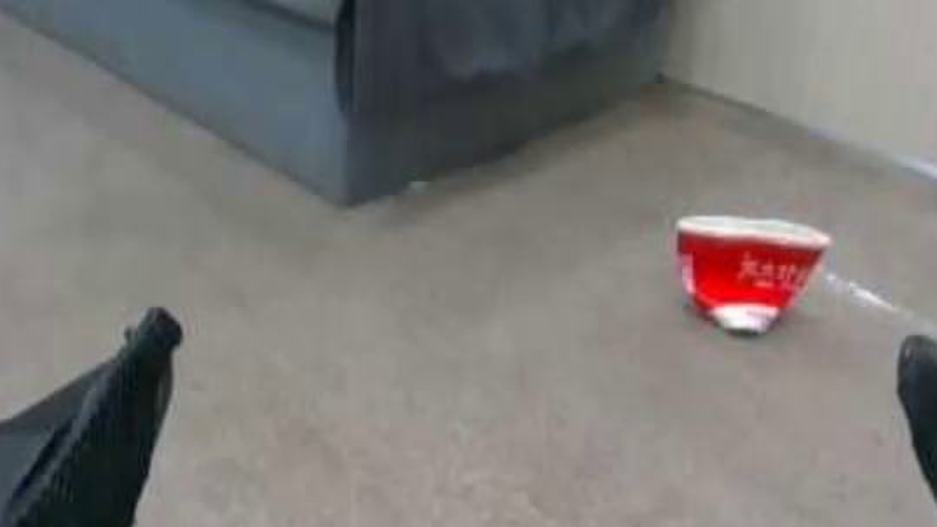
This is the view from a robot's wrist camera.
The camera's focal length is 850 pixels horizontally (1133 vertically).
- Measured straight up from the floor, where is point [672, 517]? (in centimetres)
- Approximately 0.0 cm.
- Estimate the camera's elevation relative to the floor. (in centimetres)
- Approximately 38.7 cm.
